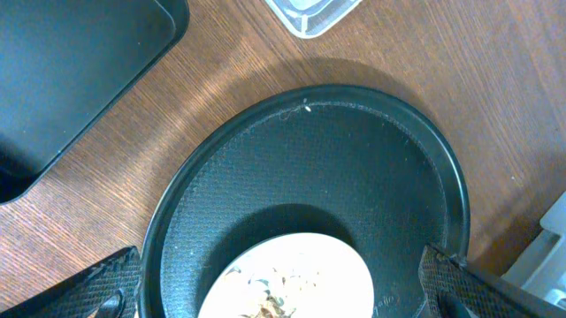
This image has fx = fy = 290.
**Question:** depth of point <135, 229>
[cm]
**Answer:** The camera is 24.4cm from point <135, 229>.

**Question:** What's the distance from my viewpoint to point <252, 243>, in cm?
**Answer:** Approximately 28.0cm.

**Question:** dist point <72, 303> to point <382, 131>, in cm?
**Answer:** About 29.1cm.

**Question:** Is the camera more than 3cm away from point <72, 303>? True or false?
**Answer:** true

